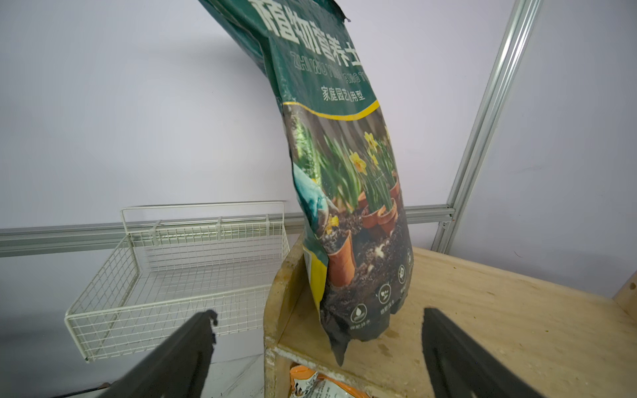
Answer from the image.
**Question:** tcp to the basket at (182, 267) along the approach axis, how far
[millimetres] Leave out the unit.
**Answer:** 274

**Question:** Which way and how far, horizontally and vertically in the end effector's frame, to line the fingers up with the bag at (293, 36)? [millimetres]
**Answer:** left: 17; up: 111

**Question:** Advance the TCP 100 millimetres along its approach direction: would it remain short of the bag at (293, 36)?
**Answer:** Yes.

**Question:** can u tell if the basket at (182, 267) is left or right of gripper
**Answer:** left

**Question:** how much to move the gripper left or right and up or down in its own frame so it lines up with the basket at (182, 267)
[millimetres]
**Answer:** left: 267; down: 232

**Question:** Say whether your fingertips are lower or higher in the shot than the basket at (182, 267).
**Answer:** Lower.

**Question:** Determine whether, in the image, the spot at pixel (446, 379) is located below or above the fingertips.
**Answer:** Below.

